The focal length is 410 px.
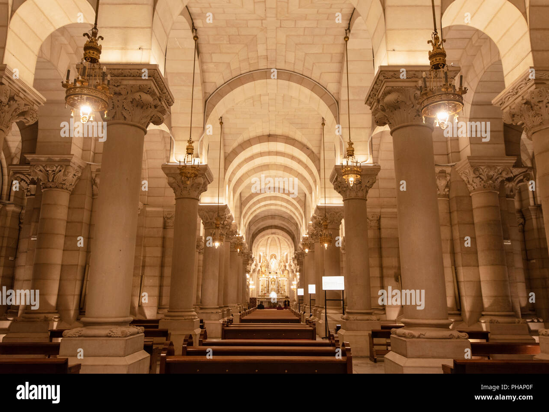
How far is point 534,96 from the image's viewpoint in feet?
24.2

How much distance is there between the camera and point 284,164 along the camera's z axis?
27.3 metres

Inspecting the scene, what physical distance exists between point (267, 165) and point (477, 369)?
910 inches

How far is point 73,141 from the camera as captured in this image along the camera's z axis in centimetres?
1267

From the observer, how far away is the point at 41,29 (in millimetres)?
8882

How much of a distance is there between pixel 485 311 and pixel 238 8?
1154 centimetres

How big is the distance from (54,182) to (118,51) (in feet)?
19.4

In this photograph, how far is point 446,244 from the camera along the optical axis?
12.9 m

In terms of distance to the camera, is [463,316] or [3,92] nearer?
[3,92]

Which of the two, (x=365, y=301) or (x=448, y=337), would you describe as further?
(x=365, y=301)

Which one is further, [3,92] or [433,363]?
[3,92]

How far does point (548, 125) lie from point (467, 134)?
5201 mm

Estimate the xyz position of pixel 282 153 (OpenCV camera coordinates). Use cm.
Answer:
(50, -311, 2430)

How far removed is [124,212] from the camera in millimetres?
7215

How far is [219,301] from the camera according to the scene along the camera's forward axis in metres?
20.7

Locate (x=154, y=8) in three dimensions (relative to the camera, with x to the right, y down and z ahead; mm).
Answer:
(-2465, -4038, 8398)

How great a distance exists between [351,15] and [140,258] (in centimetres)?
1307

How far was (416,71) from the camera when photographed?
7.72 meters

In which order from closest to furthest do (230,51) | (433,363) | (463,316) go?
(433,363)
(463,316)
(230,51)

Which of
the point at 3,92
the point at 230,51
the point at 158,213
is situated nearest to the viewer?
the point at 3,92

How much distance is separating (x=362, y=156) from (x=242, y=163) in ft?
37.4

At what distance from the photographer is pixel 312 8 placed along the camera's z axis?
41.8 feet

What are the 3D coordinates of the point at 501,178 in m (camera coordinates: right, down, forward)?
(6.51, -0.79, 11.77)
